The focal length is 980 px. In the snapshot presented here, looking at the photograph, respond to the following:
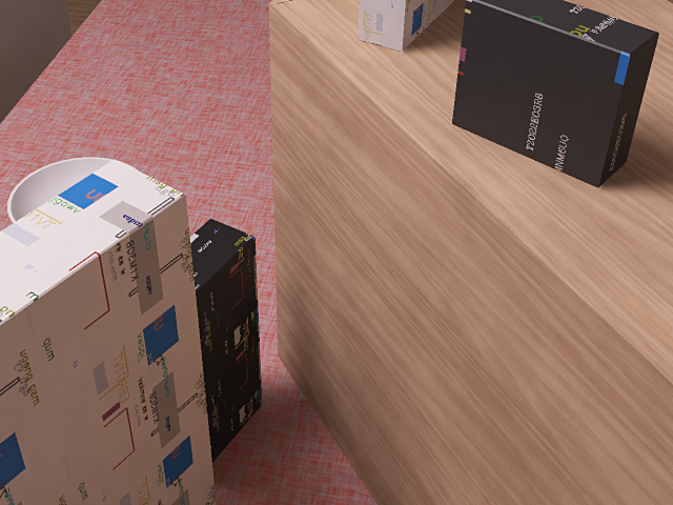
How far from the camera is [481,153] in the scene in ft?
1.594

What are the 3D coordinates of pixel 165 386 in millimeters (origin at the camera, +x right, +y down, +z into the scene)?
(-99, 78, 565)

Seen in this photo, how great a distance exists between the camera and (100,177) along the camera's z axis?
0.515 meters

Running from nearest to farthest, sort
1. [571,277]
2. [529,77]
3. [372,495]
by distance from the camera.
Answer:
[571,277] < [529,77] < [372,495]

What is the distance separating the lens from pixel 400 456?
63.7 centimetres

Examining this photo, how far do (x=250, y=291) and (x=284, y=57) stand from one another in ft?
0.550

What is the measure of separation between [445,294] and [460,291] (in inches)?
0.63

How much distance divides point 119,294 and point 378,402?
0.217m

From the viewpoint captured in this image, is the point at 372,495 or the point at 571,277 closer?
the point at 571,277

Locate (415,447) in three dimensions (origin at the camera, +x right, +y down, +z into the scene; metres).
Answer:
(0.049, 0.121, 0.609)

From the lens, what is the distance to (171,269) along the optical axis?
20.61 inches

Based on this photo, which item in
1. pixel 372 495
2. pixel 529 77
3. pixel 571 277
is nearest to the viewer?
pixel 571 277

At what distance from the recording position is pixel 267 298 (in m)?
0.864

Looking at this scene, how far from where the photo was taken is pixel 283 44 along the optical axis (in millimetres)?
606

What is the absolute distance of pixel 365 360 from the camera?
641 millimetres

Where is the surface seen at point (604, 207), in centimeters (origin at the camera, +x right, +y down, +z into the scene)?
(12.3, -2.1, 45.4)

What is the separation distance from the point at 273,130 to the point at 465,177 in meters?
0.226

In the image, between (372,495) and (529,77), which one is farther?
(372,495)

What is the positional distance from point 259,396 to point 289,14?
30.5 cm

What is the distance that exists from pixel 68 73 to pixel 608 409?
90.0 cm

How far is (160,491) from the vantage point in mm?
609

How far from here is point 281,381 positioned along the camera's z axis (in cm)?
79.0
